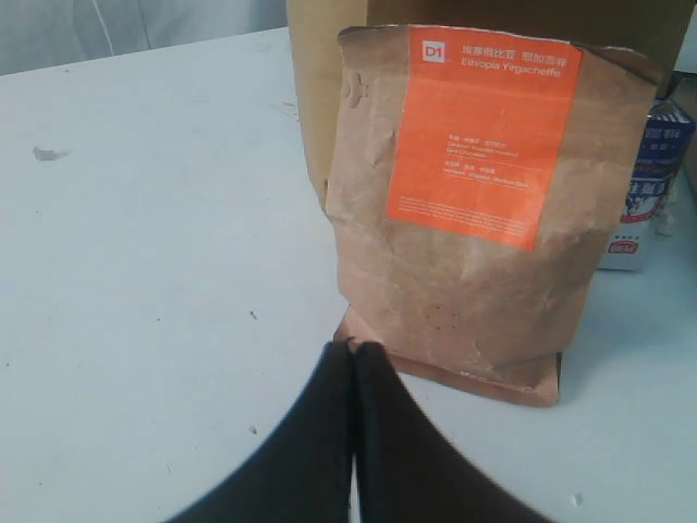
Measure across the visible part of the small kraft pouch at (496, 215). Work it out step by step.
Actual span ~ 11.8 cm
Edges: (327, 192), (612, 231)
Apparent span = sqrt((612 - 327)**2 + (231 - 192)**2) = 288 px
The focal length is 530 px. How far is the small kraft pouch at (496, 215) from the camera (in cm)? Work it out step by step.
Distance = focal length * actual span / apparent span = 530 * 11.8 / 288 = 21.7 cm
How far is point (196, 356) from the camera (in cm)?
29.5
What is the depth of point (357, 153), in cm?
23.7
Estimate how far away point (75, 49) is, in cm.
65.9
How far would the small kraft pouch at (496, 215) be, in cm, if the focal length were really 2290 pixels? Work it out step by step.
Distance = focal length * actual span / apparent span = 2290 * 11.8 / 288 = 93.8 cm
